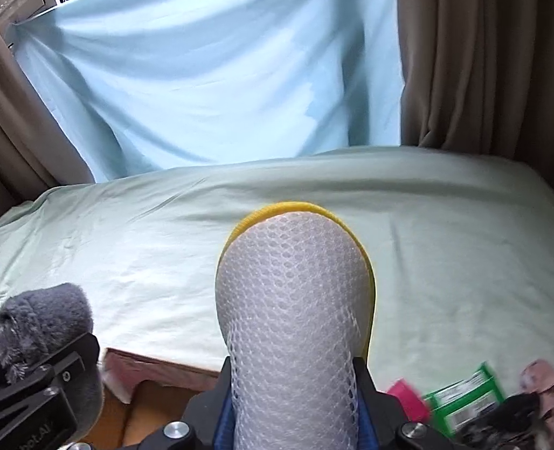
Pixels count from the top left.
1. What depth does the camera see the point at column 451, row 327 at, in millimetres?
436 millimetres
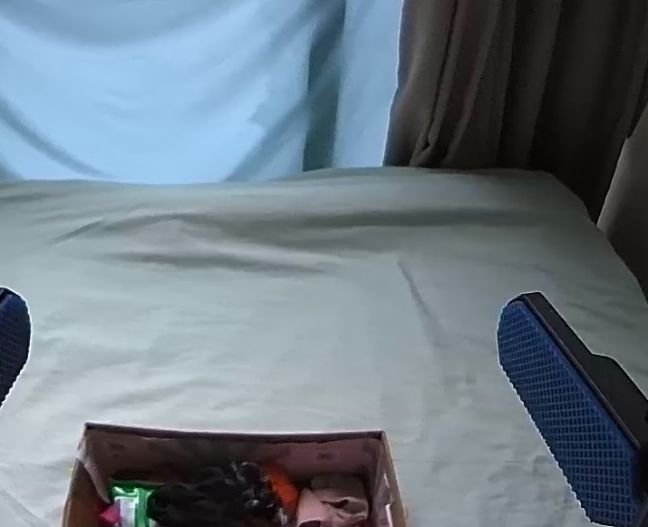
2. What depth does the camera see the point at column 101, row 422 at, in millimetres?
628 millimetres
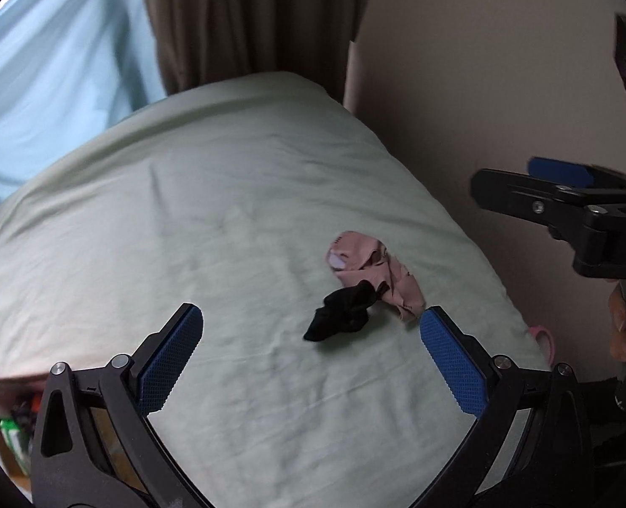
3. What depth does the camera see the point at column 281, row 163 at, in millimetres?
418 millimetres
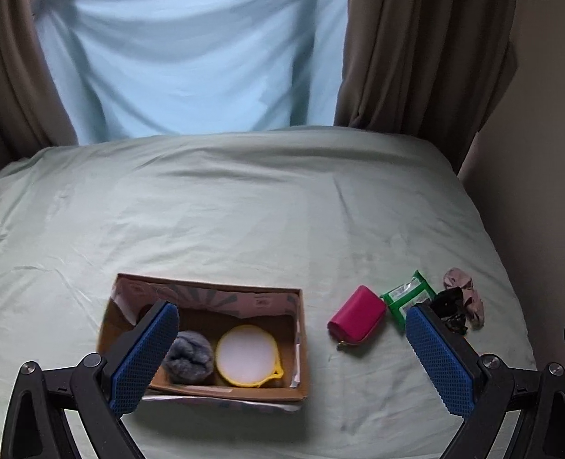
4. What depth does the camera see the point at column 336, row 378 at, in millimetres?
388 millimetres
